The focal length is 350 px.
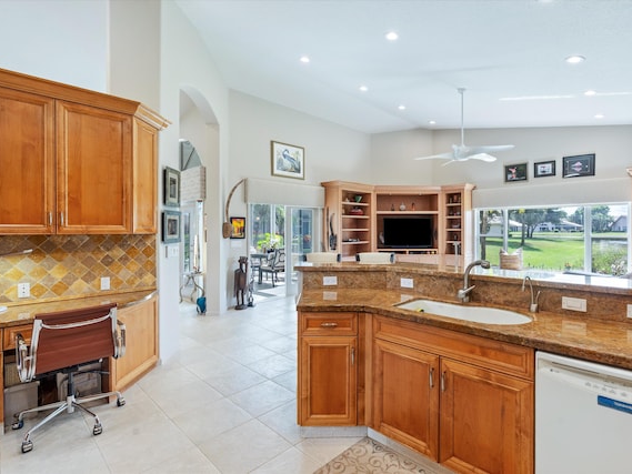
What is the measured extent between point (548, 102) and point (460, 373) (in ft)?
17.4

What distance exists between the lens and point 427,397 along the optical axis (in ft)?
6.54

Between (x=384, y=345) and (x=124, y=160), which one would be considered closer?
(x=384, y=345)

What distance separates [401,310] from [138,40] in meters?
3.76

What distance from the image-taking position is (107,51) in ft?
11.7

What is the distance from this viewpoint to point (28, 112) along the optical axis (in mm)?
2686

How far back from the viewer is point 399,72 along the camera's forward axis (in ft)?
16.0

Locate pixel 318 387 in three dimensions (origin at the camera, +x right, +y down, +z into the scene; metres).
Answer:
(0.02, 1.04, 2.37)

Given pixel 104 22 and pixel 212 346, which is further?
pixel 212 346

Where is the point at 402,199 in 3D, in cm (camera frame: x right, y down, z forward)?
(223, -97, 877)

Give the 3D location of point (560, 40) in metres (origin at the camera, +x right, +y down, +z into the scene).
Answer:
(2.53, -2.03, 3.46)

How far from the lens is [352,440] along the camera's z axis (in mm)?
2358

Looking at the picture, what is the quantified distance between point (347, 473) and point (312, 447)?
1.10 ft

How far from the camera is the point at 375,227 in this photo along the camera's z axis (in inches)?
328

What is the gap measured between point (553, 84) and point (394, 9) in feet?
8.99

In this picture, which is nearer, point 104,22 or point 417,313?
point 417,313

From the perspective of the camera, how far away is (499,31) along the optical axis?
3470mm

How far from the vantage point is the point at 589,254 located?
20.8 ft

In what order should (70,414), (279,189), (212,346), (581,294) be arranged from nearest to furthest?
(581,294), (70,414), (212,346), (279,189)

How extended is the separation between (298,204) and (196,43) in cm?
343

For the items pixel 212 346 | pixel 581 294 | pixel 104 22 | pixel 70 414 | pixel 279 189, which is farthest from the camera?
pixel 279 189

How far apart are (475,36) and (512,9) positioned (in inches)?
21.8

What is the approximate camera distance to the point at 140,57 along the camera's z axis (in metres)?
3.66
